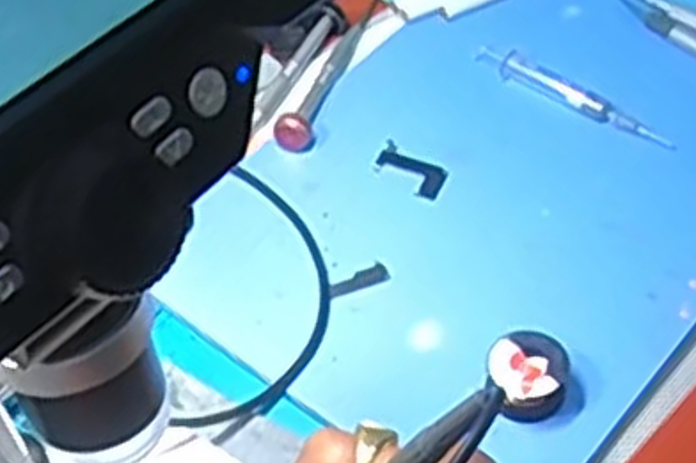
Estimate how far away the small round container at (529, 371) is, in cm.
44.5
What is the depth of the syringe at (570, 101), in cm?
54.2
